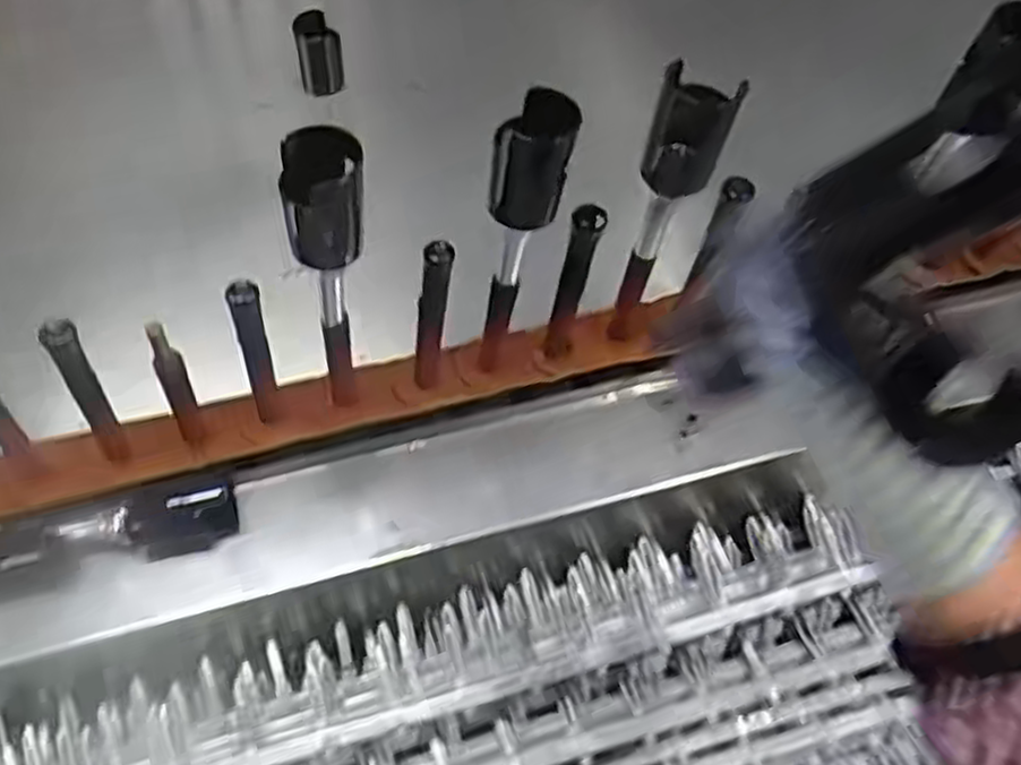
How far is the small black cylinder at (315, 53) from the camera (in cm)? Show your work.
Edges: (310, 9), (326, 96)
Real size ≈ 8.3 cm
Size in pixels = √((326 - 310)² + (96 - 9)²) = 88 px
Focal length ≈ 870 px
Distance = focal length · real size / size in pixels = 870 · 8.3 / 88 = 82.1 cm
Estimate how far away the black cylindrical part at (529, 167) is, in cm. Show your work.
Edges: (549, 87), (511, 229)
Real size ≈ 7.8 cm
Size in pixels = √((549 - 511)² + (229 - 87)²) = 147 px
Distance = focal length · real size / size in pixels = 870 · 7.8 / 147 = 46.2 cm
